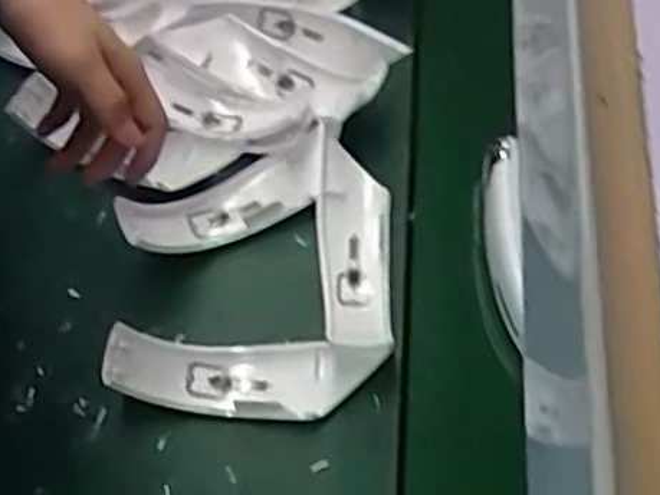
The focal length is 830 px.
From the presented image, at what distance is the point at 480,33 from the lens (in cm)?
85.2

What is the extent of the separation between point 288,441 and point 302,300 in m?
0.10

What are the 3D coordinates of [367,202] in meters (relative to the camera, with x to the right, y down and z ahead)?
(0.028, -0.033, 0.615)

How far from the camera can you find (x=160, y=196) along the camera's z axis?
1.979ft

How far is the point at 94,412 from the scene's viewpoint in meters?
0.55

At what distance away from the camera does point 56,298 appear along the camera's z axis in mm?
596

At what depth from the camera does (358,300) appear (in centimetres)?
59.0

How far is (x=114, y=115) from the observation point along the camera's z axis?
1.467 ft

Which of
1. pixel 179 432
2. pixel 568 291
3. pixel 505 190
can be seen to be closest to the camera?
pixel 568 291

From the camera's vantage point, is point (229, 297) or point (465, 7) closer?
point (229, 297)

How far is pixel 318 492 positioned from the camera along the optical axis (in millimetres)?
532

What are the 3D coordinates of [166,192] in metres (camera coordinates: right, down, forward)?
(-0.121, -0.041, 0.609)

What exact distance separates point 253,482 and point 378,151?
259 millimetres

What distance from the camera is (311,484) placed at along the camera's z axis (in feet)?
1.75

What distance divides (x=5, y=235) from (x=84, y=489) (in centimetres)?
20.8

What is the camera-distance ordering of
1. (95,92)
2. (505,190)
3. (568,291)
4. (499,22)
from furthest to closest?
(499,22), (505,190), (95,92), (568,291)

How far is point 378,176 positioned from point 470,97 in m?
0.29

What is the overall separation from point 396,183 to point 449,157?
0.25 metres

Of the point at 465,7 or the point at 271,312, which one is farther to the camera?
the point at 465,7

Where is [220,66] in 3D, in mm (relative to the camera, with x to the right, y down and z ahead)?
(-87, -143, 656)

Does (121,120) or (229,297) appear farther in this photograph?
(229,297)

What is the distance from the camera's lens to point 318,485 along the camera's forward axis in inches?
21.01

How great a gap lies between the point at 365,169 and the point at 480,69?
297mm
